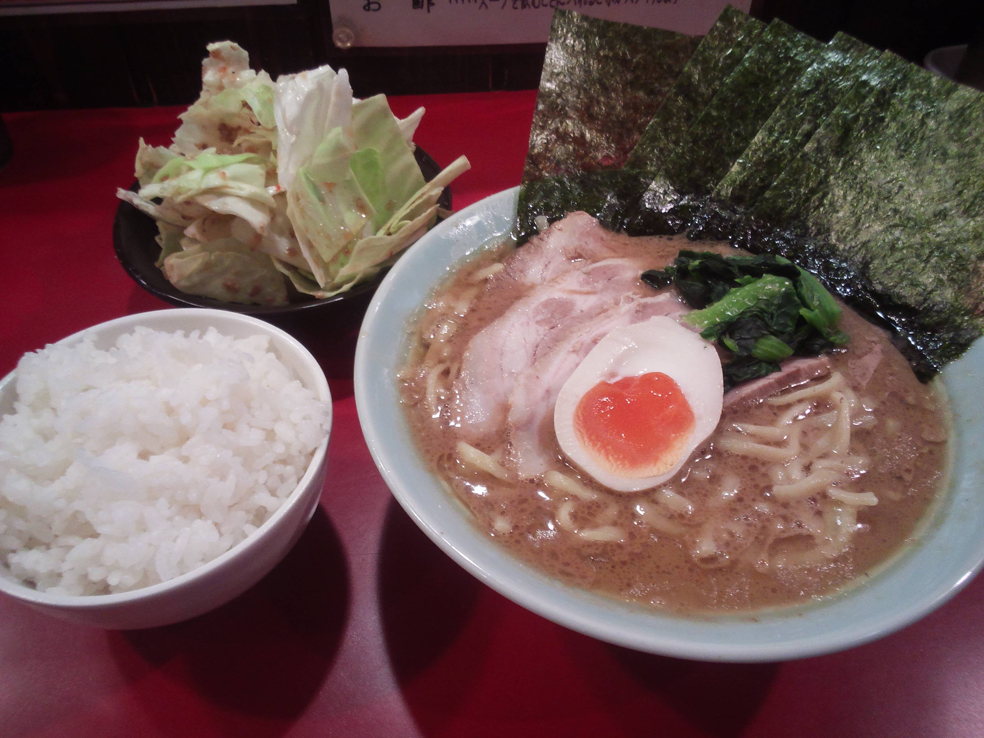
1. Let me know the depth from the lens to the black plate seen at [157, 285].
It's 259mm away.
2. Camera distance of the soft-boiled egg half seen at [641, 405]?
It's 205mm away.
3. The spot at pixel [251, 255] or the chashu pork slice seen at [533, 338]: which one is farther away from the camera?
The farther one is the spot at pixel [251, 255].
